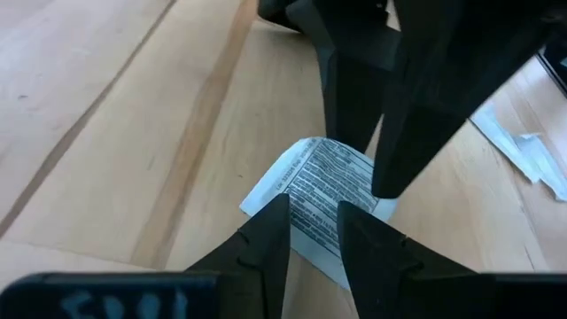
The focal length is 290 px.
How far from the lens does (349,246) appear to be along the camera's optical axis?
9.1 centimetres

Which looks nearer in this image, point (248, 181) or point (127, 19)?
point (248, 181)

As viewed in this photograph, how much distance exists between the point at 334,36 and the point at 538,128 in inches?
8.49

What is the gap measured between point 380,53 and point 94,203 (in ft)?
0.417

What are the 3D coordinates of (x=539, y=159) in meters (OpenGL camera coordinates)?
(0.178, 0.002, -0.199)

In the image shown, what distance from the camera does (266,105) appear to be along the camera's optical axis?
0.140 meters

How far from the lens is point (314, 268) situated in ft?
0.336

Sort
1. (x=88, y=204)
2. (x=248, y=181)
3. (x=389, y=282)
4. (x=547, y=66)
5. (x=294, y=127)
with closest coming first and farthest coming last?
1. (x=389, y=282)
2. (x=88, y=204)
3. (x=248, y=181)
4. (x=294, y=127)
5. (x=547, y=66)

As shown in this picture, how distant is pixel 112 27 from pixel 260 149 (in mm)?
92

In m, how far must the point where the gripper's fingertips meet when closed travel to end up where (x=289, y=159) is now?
0.025

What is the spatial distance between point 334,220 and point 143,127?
0.082 m

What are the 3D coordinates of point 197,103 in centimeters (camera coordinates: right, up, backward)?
(-3.9, 2.6, -12.6)

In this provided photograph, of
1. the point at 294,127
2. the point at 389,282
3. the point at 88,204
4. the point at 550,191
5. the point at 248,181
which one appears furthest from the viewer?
the point at 550,191

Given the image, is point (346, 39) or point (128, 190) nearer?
point (128, 190)

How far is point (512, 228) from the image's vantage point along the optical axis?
0.496 ft

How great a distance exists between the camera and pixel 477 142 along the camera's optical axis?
0.613 feet

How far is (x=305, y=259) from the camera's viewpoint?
0.339ft

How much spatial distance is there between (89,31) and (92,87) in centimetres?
3.5

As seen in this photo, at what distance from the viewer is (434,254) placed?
66 mm

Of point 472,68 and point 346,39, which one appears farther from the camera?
point 346,39

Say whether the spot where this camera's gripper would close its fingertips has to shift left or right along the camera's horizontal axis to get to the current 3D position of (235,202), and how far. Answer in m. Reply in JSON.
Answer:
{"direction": "left", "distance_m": 0.029}

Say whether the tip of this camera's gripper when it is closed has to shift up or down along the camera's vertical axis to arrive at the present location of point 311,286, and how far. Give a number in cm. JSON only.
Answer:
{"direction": "down", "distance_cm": 2.4}

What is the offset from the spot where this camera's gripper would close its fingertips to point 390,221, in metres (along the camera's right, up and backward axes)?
(0.036, -0.007, -0.016)

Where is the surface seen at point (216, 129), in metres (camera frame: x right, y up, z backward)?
(-0.029, 0.014, -0.122)

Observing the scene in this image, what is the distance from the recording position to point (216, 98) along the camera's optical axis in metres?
0.131

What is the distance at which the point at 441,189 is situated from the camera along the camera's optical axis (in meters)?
0.149

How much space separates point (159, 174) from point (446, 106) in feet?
0.319
